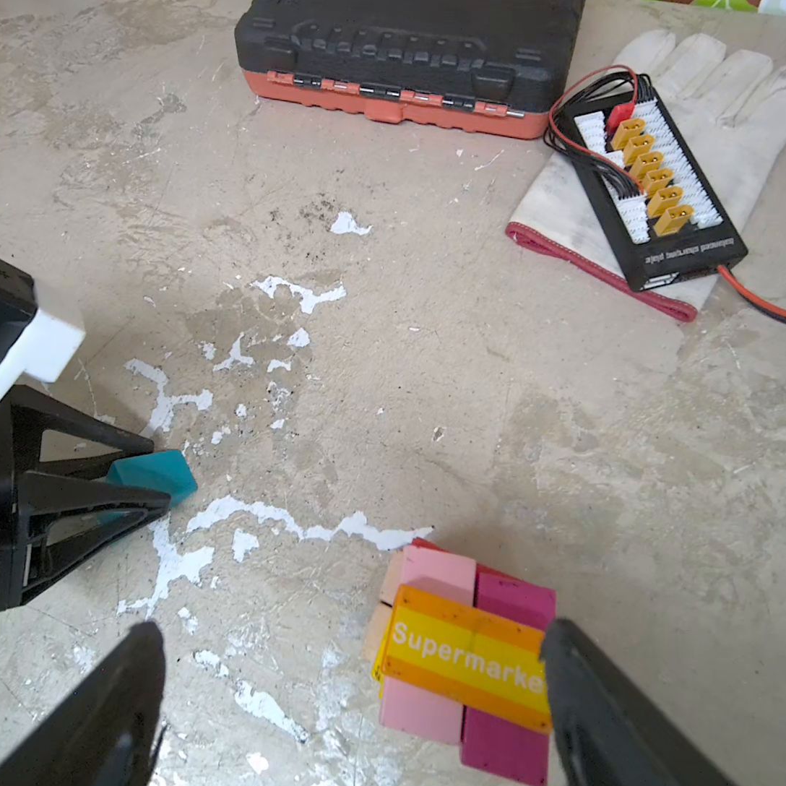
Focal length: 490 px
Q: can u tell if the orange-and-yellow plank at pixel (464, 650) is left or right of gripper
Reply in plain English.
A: Hmm, right.
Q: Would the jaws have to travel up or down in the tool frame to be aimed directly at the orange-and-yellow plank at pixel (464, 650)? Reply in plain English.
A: Move down.
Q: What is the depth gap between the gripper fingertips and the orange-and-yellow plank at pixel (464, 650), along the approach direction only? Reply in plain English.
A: Roughly 5.0 centimeters ahead of the tips.
